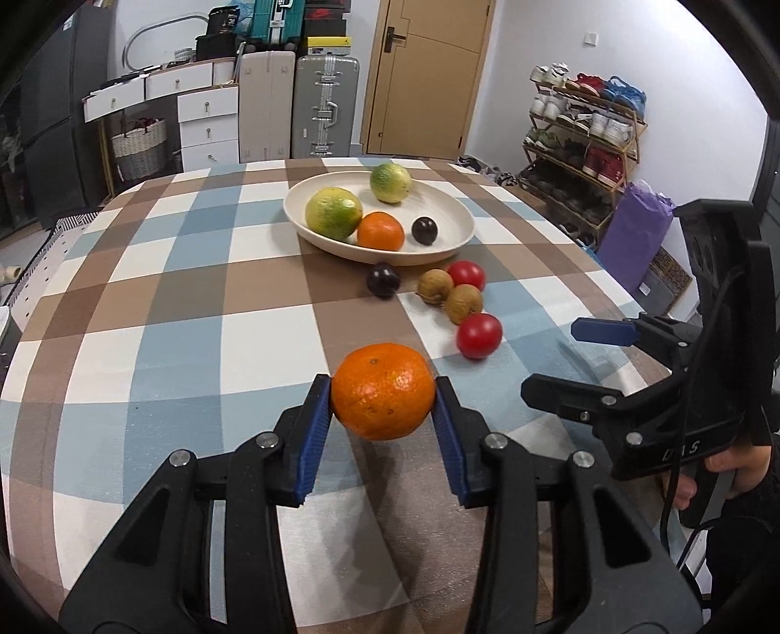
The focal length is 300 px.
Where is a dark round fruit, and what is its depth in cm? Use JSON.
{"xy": [383, 283], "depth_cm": 21.7}
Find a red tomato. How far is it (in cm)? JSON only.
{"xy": [480, 333], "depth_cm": 17.9}
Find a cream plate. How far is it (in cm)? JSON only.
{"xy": [453, 221], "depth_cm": 32.7}
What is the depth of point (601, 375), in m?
0.197
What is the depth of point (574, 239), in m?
1.326
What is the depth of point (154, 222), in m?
0.274
